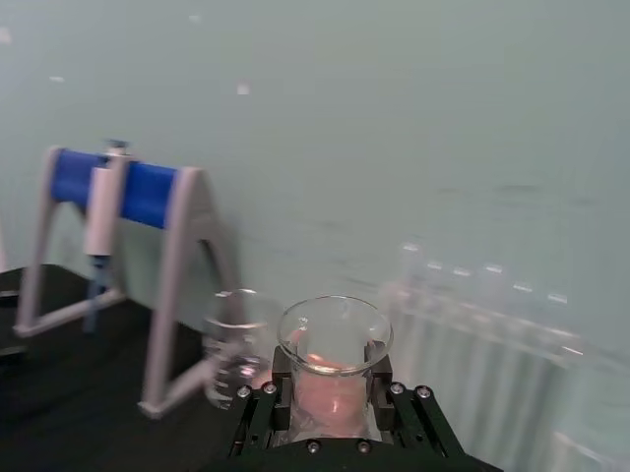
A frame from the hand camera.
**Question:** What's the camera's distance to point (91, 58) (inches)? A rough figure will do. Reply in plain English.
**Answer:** It's roughly 24 inches from the lens.

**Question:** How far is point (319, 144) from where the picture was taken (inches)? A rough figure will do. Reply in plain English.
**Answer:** About 16 inches.

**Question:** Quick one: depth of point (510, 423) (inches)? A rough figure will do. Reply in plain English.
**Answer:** 15 inches or so.

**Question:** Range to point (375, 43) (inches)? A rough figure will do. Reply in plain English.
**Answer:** Roughly 14 inches from the viewpoint.

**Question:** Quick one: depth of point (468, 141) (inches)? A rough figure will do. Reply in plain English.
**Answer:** 13 inches or so.

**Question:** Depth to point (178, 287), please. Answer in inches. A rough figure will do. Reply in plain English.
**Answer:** It's roughly 17 inches from the lens.

